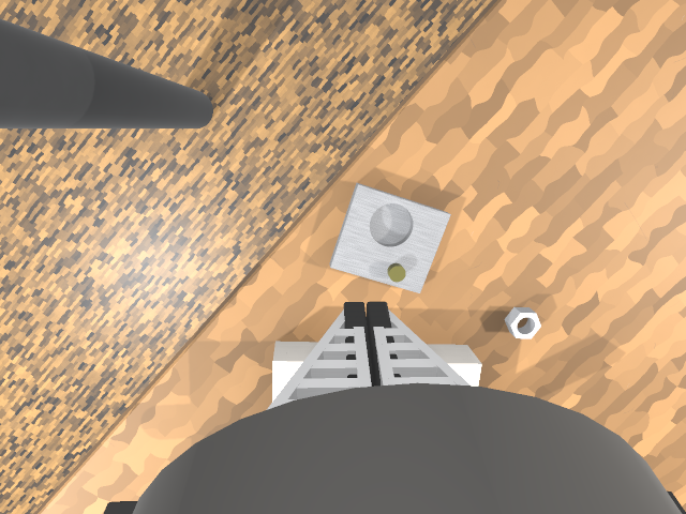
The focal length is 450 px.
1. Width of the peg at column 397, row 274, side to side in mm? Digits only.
14
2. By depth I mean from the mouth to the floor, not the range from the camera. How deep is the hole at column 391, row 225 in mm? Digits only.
9
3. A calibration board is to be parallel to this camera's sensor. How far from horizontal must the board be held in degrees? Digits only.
17
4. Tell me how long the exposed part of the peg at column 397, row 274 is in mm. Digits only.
8
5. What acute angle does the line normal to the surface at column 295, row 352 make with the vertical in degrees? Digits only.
90
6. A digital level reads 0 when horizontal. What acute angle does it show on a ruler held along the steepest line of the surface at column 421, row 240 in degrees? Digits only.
0
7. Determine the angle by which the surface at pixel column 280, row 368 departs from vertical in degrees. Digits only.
90
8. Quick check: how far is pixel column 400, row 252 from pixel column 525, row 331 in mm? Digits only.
145
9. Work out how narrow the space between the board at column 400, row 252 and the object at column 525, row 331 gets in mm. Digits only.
91
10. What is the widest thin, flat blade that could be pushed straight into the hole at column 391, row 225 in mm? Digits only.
37
